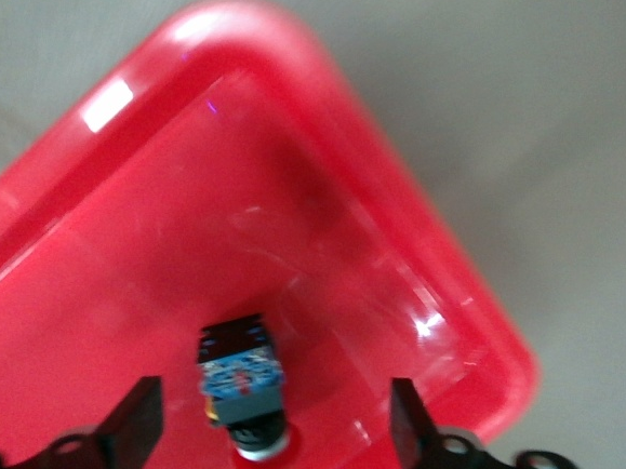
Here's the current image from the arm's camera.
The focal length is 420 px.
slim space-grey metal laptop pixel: not visible
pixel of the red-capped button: x=240, y=384
